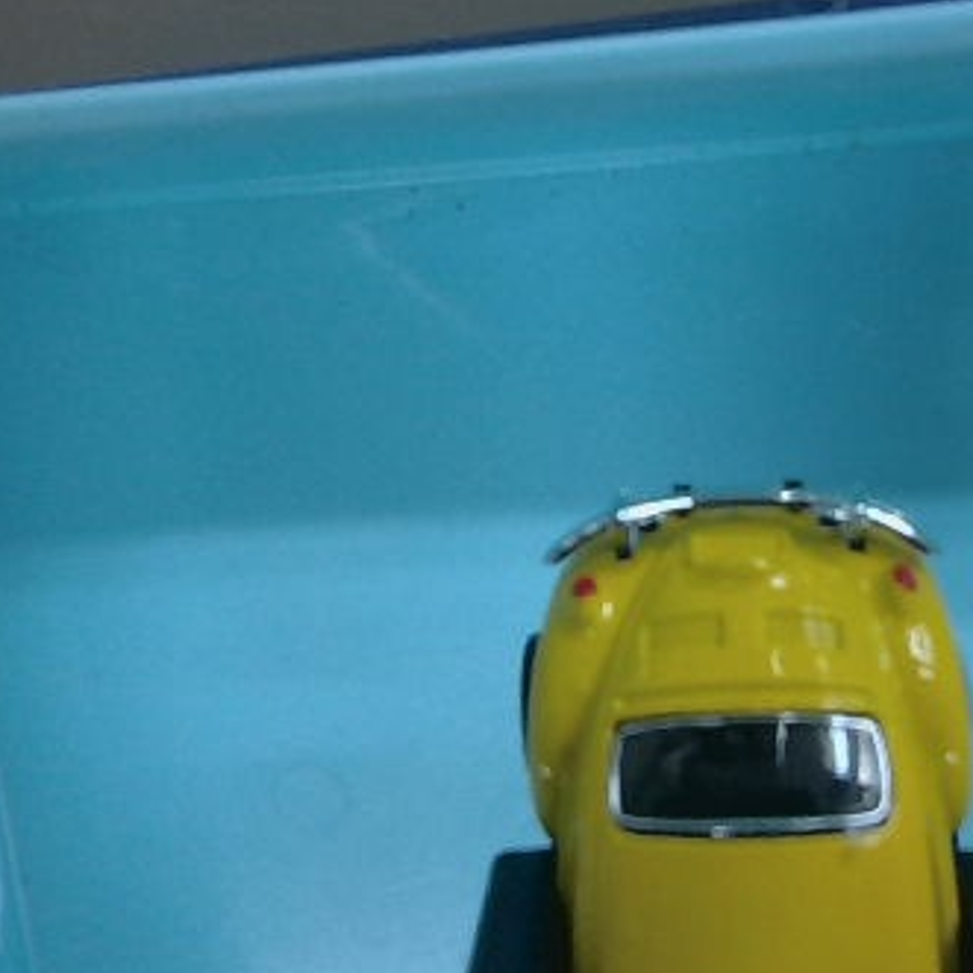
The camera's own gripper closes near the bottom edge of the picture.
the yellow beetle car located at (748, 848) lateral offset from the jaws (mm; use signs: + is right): -3
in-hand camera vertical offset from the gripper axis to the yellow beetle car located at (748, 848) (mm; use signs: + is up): 23
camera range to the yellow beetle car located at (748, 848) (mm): 129
